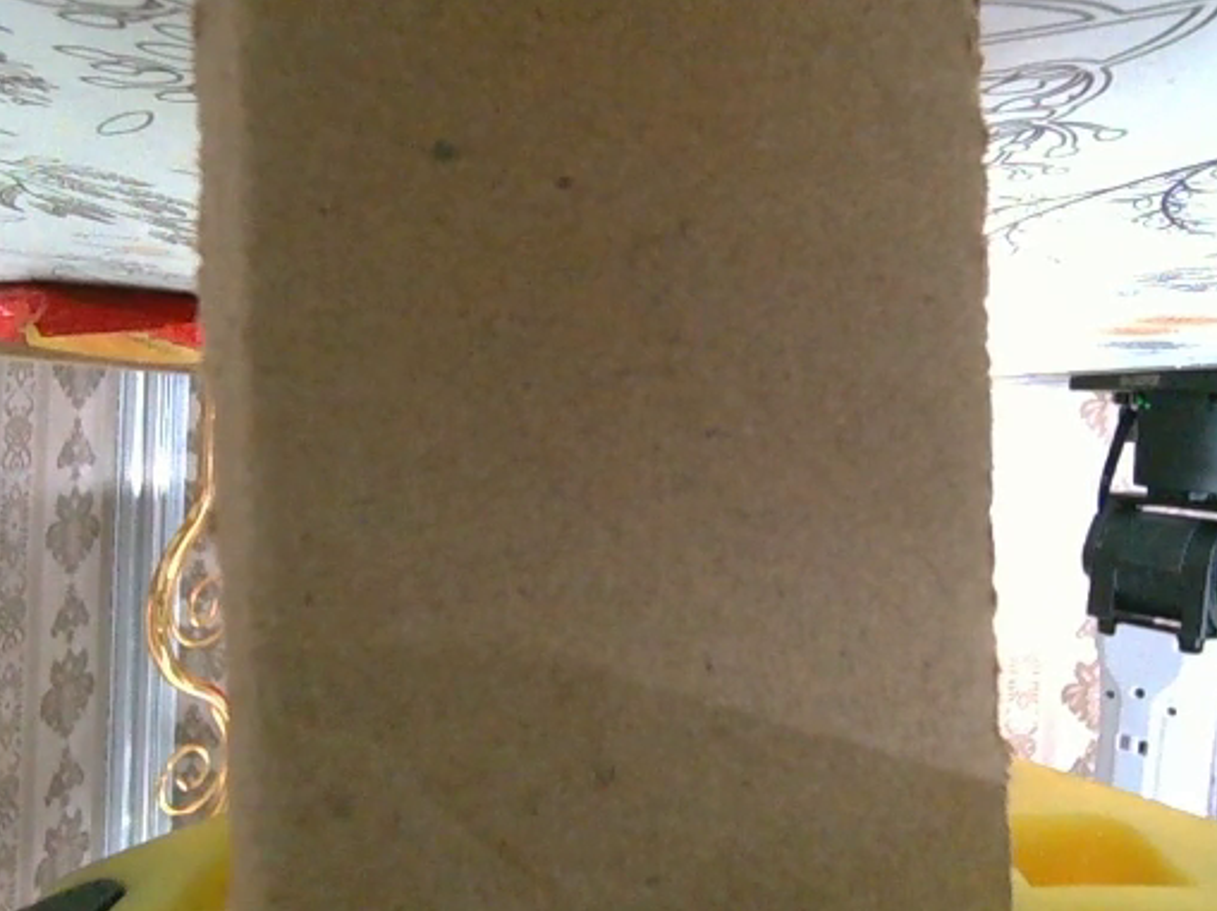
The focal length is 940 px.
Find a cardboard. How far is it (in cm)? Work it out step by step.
Location: (594, 242)
Edges: (217, 476), (987, 448)
Size in the image = √((987 - 217)² + (476 - 448)²) = 771 px
Actual size ≈ 4.3 cm
Depth = focal length × actual size / size in the image = 940 × 4.3 / 771 = 5.2 cm
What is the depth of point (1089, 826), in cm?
6.9
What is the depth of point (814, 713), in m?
0.053
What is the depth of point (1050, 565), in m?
0.897
